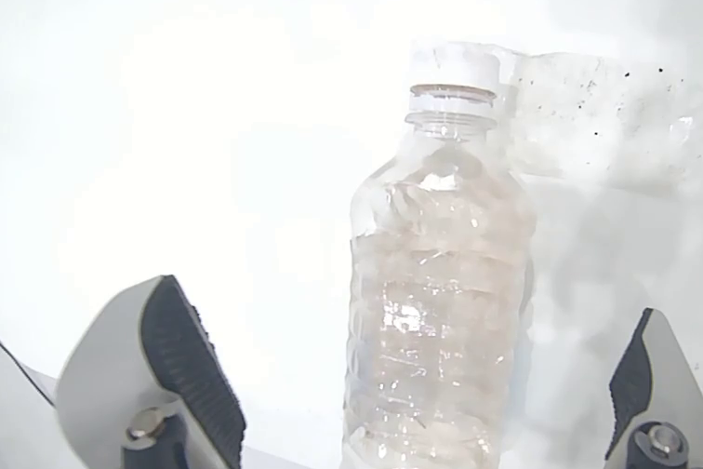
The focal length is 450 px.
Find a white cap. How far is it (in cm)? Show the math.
Position in the image: (450, 63)
Edge pixels: (412, 62), (498, 69)
Apparent size = √((498 − 412)² + (69 − 62)²) = 86 px
Actual size ≈ 2.8 cm
Depth = focal length × actual size / apparent size = 450 × 2.8 / 86 = 14.7 cm
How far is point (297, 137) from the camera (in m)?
0.20
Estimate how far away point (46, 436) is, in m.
1.21
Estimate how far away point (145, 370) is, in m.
0.09
